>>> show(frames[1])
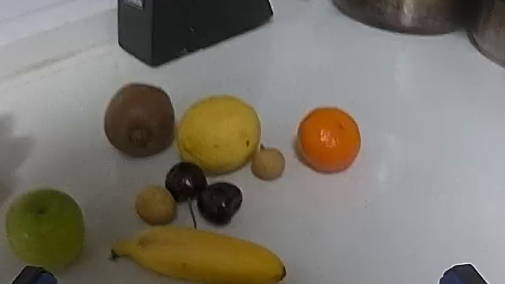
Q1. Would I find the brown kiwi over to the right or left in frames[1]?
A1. left

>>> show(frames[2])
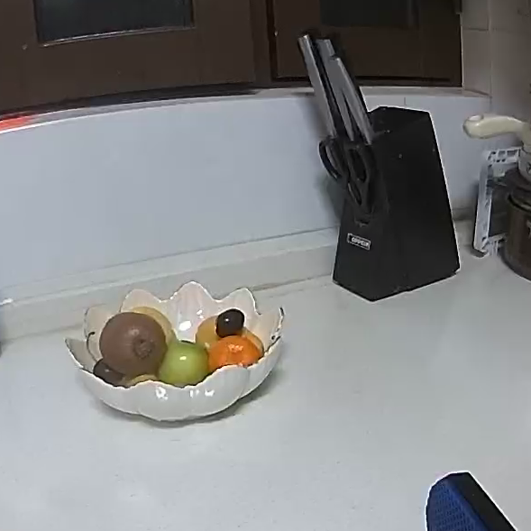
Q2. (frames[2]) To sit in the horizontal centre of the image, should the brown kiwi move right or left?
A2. right

